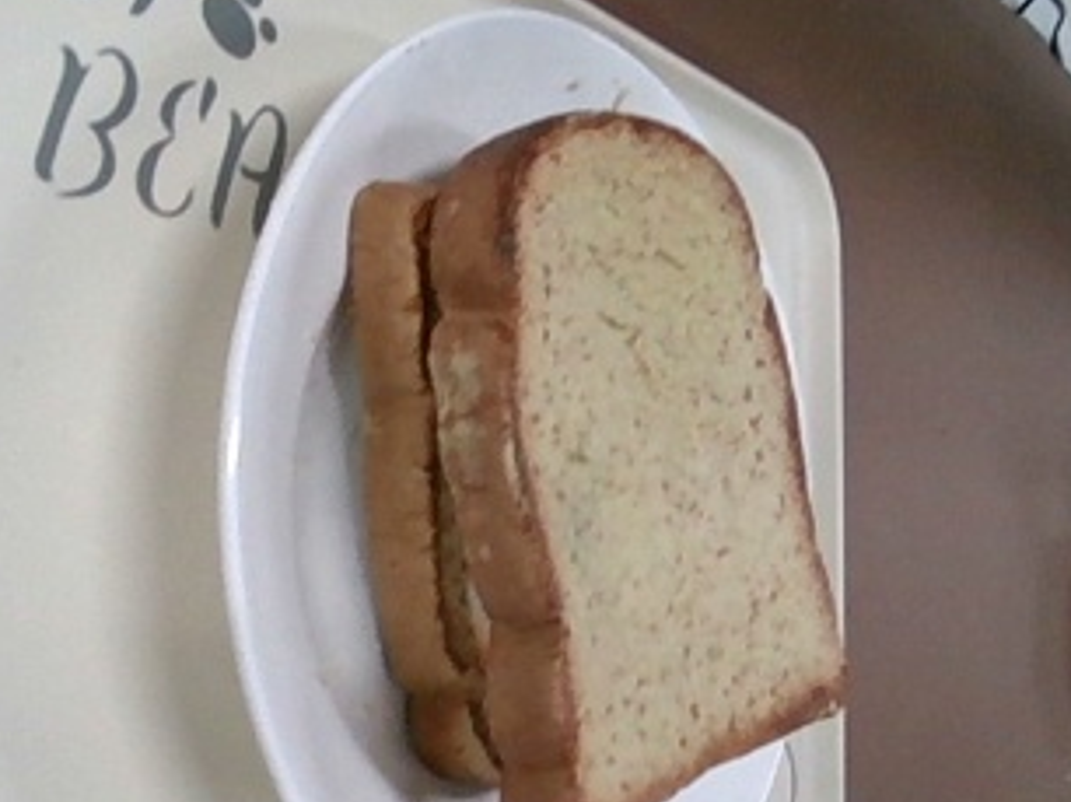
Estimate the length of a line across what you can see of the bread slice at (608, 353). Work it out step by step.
Real span: about 14.7 cm
Endpoints: (570, 116), (680, 786)
Apparent span = sqrt((680 - 570)^2 + (786 - 116)^2) = 679 px
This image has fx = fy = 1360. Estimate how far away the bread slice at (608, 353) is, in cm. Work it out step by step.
Depth = focal length * real span / apparent span = 1360 * 14.7 / 679 = 29.4 cm
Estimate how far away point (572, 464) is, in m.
0.279
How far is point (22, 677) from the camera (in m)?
0.237
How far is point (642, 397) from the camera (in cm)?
29.9
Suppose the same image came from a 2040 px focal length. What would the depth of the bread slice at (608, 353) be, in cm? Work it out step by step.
Depth = focal length * real span / apparent span = 2040 * 14.7 / 679 = 44.2 cm
